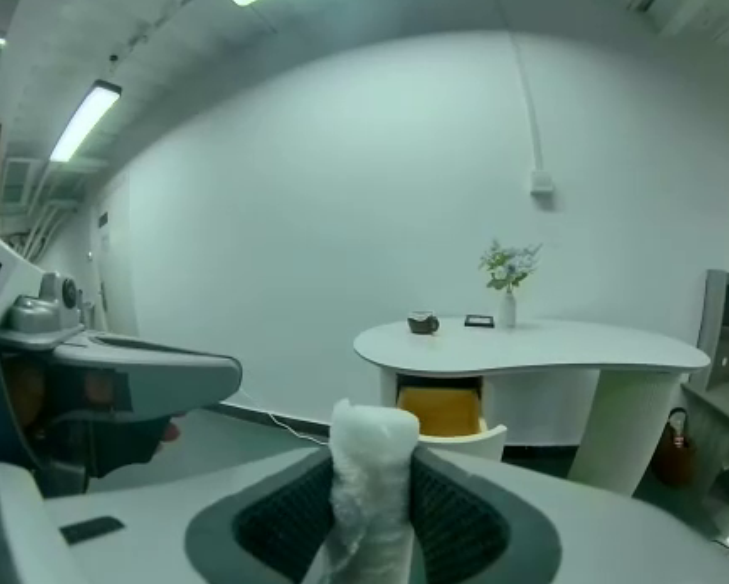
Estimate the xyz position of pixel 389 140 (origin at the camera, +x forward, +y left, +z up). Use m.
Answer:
(1.105, -0.111, 0.703)

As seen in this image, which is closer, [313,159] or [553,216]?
[553,216]

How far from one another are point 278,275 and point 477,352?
1083mm

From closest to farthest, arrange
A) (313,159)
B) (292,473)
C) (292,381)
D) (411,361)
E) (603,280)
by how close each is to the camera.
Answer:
(292,473) → (411,361) → (603,280) → (313,159) → (292,381)

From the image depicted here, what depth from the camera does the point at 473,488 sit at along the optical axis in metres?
0.053

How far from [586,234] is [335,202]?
1.141m

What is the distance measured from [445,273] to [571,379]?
772 mm

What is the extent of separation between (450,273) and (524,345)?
0.496m

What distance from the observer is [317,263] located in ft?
4.160

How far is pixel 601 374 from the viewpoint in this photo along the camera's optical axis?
0.652 m

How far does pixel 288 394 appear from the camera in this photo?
55.45 inches

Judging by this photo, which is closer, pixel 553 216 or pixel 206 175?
pixel 553 216

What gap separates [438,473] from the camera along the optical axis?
6.6cm

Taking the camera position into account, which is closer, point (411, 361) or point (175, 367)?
point (175, 367)

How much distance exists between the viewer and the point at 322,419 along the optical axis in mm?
1352

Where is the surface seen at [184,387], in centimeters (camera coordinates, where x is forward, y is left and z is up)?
(11.1, 9.5, -4.8)

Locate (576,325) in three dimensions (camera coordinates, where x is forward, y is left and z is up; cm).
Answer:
(81.3, -83.3, -10.9)

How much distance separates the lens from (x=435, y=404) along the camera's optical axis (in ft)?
2.264

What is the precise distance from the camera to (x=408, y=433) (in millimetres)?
86

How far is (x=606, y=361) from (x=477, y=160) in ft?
2.991

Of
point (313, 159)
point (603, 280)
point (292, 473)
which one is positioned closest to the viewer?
point (292, 473)

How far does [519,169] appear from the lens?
947mm

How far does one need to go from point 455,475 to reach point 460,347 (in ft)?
2.188
